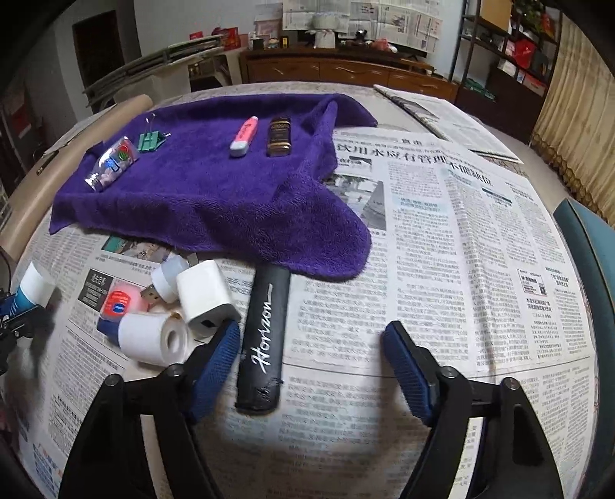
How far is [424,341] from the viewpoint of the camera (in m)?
0.12

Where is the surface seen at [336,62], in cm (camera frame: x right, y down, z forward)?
(19.0, -155.9, 134.8)

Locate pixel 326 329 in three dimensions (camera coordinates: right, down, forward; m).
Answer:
(0.008, 0.035, 0.121)

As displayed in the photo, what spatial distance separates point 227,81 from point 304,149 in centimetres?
201.2

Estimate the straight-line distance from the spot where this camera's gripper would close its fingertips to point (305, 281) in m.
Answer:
0.03

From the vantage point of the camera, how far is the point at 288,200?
0.12 meters

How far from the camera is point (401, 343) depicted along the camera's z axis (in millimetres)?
91

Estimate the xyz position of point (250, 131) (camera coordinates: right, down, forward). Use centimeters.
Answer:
(-6.5, -13.7, 21.3)

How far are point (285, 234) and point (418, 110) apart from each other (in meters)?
0.35

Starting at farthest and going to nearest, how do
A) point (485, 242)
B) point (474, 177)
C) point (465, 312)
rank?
point (474, 177) → point (485, 242) → point (465, 312)

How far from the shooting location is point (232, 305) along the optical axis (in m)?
0.10

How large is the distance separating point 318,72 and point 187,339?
2049mm

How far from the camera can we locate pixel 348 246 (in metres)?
0.14

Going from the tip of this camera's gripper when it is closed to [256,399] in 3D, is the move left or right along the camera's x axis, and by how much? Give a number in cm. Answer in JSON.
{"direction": "left", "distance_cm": 2.6}

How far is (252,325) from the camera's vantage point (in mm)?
110

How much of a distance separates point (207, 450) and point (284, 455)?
0.04 m

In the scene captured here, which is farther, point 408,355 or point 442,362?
point 442,362

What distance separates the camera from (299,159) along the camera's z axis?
0.648 ft

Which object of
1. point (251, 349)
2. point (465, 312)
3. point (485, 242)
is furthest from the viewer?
point (485, 242)

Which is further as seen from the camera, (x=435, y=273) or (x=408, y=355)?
(x=435, y=273)

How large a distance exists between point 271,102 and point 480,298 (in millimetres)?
294

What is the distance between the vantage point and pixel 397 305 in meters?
0.13

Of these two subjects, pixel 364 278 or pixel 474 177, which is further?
pixel 474 177

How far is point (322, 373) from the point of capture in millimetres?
108

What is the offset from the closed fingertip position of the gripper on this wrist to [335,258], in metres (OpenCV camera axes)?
(0.013, -0.039, 0.010)

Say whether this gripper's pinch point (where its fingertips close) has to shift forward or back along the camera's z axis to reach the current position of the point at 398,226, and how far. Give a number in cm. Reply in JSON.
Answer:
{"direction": "forward", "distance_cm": 3.1}

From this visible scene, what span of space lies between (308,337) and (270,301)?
0.03 meters
